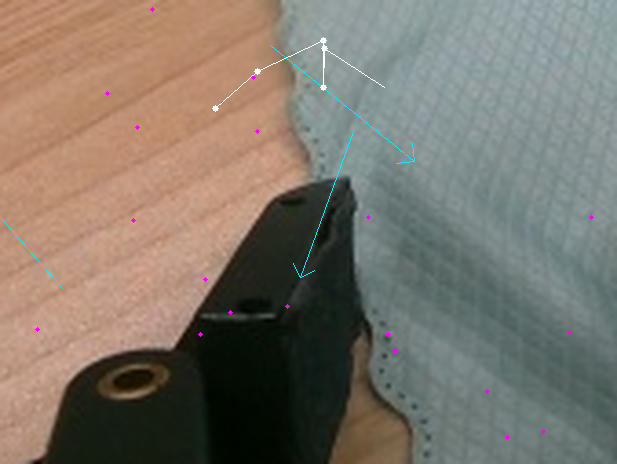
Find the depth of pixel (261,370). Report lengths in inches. The depth is 3 in.
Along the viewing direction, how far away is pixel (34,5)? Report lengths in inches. Maybe 6 in.
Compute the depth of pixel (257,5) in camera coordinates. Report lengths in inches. Somewhere near 5 in.
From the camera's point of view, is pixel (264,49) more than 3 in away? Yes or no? Yes
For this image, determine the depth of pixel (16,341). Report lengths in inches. The depth is 5 in.
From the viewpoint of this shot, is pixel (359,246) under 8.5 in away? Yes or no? Yes
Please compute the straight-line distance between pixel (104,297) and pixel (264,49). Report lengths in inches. Around 2 in, point to point.
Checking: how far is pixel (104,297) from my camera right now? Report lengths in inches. Depth: 5 in.
